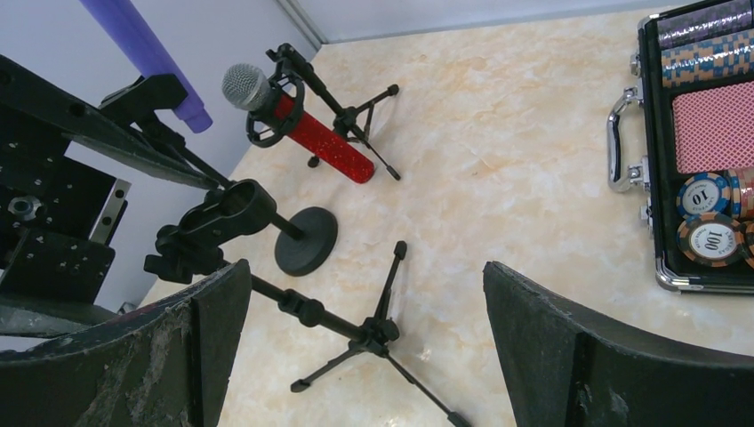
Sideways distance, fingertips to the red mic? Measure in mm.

left by 79 millimeters

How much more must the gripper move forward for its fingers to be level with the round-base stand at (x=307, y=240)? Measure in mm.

about 250 millimeters

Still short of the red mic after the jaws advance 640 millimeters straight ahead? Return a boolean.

false

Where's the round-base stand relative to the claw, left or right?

left

